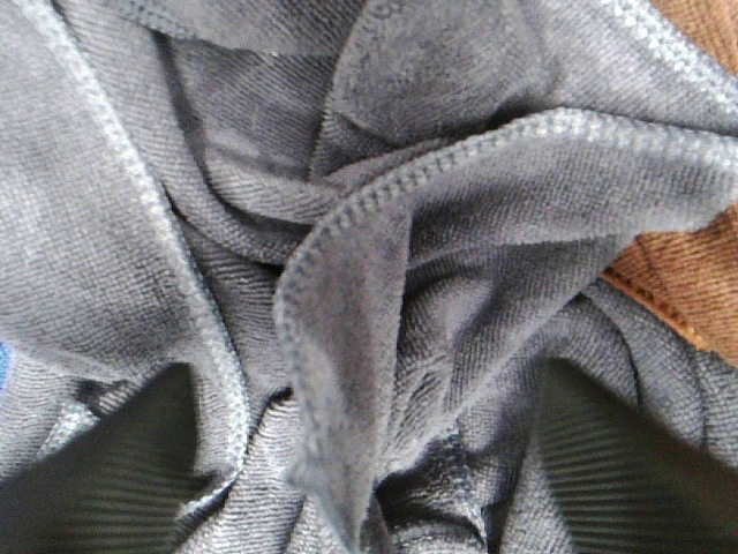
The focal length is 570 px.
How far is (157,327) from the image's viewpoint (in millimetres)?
137

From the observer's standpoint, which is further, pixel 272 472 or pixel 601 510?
pixel 272 472

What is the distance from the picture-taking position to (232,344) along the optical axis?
0.482 ft

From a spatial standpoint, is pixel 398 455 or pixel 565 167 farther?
pixel 398 455

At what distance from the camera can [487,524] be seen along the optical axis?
161 millimetres

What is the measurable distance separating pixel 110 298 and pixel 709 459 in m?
0.119

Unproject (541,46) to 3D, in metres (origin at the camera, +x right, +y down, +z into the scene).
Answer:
(0.038, -0.045, 0.126)

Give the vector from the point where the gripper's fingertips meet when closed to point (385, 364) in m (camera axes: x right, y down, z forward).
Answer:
(0.005, -0.005, 0.013)

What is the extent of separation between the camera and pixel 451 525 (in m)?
0.161

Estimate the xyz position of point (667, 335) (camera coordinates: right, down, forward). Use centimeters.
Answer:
(7.3, 2.0, 14.0)

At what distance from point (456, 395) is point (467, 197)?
0.055m

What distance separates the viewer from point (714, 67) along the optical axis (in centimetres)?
11.8

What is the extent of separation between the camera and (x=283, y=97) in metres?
0.142

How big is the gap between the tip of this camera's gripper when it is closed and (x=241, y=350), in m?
0.044

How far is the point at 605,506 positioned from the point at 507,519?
0.074 metres

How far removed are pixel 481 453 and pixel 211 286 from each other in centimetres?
9.1

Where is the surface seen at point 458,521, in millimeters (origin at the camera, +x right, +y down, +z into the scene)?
(26, 76, 162)

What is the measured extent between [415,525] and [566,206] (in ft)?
0.320

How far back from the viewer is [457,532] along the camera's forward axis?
16.0cm

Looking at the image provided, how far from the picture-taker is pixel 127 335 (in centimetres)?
13.6

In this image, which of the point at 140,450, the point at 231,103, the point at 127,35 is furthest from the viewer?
the point at 231,103

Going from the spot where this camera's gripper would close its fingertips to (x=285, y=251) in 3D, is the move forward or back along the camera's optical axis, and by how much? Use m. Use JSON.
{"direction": "forward", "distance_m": 0.024}

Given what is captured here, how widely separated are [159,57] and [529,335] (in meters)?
0.112

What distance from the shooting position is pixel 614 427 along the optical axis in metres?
0.090

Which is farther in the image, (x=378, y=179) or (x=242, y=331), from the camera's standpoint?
(x=242, y=331)

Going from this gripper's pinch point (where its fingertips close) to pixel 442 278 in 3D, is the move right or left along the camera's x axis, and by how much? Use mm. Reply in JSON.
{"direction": "right", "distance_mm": 20}

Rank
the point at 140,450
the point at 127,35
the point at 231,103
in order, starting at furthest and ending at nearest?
1. the point at 231,103
2. the point at 127,35
3. the point at 140,450
